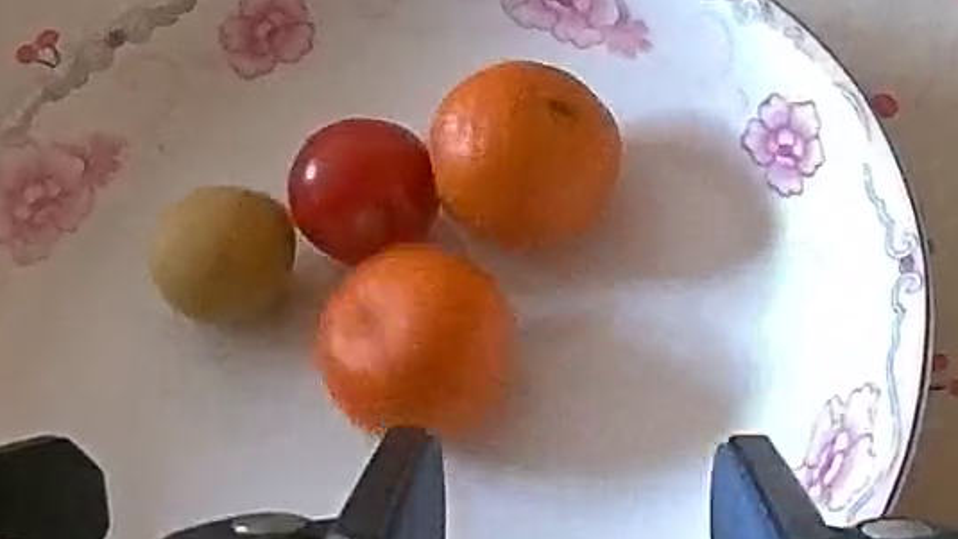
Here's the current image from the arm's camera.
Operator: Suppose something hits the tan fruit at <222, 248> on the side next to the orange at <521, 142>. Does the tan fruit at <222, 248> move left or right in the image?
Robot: Left.
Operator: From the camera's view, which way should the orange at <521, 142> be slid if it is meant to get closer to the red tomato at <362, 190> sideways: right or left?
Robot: Left.
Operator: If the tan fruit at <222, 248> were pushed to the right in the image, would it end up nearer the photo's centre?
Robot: Yes.
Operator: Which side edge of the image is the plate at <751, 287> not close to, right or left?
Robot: Left.
